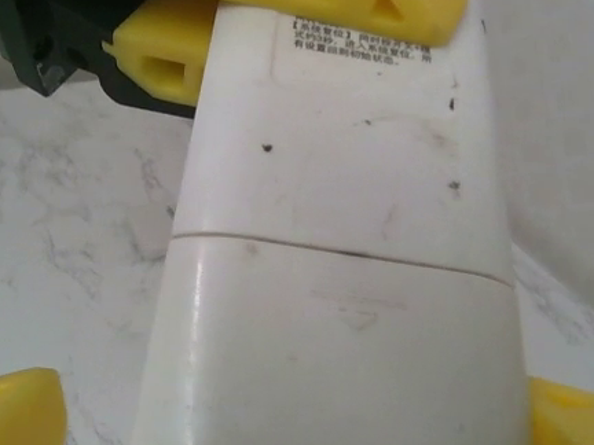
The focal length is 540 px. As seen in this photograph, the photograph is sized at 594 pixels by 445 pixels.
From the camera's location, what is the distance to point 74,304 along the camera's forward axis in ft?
1.328

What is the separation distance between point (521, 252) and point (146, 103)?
0.561 meters

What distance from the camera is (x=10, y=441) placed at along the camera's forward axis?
0.077 metres

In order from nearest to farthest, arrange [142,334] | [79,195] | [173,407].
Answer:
[173,407] → [142,334] → [79,195]

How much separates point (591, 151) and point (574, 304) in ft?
0.504

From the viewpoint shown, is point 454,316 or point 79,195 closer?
point 454,316

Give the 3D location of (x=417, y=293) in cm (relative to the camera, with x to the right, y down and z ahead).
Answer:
(1.6, 1.0, 7.5)

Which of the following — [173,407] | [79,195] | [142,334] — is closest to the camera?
[173,407]

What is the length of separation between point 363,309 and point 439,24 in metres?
0.051

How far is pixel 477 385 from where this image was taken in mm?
74

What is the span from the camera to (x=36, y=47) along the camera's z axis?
0.379 feet

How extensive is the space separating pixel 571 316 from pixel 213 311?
0.558 meters

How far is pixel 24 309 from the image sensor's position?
389 millimetres

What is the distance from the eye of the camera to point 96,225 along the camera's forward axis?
46.8 cm

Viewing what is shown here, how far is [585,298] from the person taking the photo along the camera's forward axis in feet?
1.872

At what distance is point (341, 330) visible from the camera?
7.1cm

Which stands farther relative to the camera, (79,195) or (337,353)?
(79,195)

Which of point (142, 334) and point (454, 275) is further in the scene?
point (142, 334)

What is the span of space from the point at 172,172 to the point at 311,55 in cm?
48.0

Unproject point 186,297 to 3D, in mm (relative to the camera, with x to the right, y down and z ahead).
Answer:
(-14, 10, 71)

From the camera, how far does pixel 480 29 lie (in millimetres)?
100

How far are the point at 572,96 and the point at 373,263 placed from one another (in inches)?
21.71

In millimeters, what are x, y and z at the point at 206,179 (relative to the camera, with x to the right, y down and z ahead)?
(-13, -6, 77)
